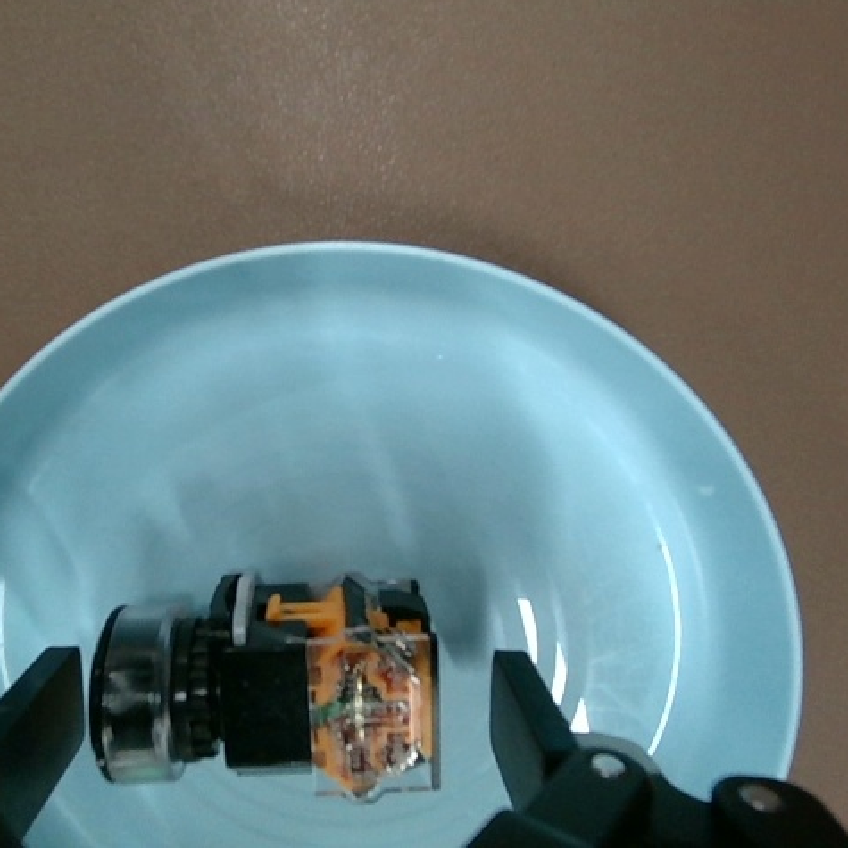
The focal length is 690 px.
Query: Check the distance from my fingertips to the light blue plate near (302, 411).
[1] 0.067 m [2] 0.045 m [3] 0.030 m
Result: [1] 0.067 m
